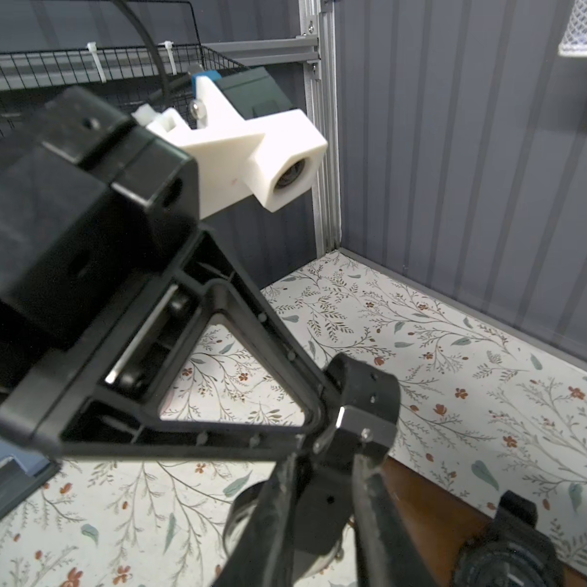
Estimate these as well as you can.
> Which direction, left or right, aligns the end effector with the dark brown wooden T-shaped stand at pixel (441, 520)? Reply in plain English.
In the photo, the dark brown wooden T-shaped stand at pixel (441, 520) is found to the right of the gripper.
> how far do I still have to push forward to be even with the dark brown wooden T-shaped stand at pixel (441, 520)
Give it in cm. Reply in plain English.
The approach depth from the fingertips to the dark brown wooden T-shaped stand at pixel (441, 520) is about 5.4 cm.
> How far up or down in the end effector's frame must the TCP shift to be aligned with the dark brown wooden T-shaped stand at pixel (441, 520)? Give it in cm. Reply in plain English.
For the arm to point straight at the dark brown wooden T-shaped stand at pixel (441, 520), its up/down shift in the gripper's frame is 11.3 cm down.
